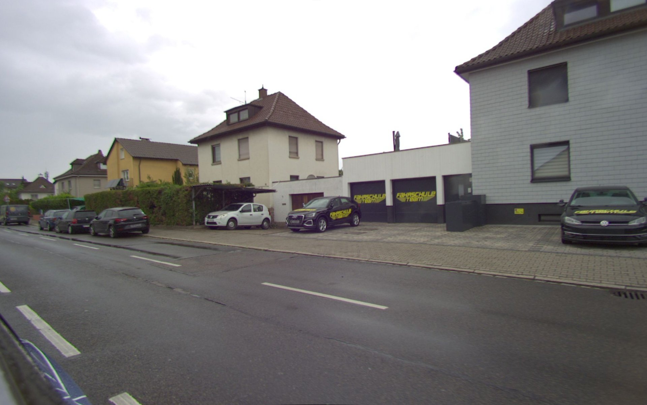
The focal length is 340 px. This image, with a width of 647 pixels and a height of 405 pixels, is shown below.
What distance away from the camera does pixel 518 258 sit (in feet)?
24.8

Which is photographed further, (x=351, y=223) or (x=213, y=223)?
(x=213, y=223)

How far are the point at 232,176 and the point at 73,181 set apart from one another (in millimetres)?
39999

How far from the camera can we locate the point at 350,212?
16076 millimetres

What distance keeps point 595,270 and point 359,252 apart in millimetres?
5179

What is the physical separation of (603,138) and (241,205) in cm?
1607

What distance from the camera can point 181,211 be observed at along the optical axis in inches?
739

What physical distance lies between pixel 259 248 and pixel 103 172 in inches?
2113

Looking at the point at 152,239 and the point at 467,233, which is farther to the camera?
the point at 152,239

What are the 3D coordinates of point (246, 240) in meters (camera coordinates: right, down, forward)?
(-2.87, 1.52, 13.40)

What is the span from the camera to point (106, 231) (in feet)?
55.8

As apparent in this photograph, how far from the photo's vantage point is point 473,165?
14410 millimetres

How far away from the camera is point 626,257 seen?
7160mm

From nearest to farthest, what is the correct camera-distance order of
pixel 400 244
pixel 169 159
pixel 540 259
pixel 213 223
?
pixel 540 259 < pixel 400 244 < pixel 213 223 < pixel 169 159

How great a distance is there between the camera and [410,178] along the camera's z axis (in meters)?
16.6

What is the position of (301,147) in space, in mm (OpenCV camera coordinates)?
(-1323, -3988, 25522)

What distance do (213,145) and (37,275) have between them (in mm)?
20564

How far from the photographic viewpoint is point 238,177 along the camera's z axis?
2514cm

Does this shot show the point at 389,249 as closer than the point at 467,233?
Yes

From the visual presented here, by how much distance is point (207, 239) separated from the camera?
14525 mm

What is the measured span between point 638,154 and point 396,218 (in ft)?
31.0

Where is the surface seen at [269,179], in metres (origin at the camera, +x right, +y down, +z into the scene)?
(-3.36, -1.44, 23.04)

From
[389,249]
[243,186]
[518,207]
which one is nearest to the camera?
[389,249]
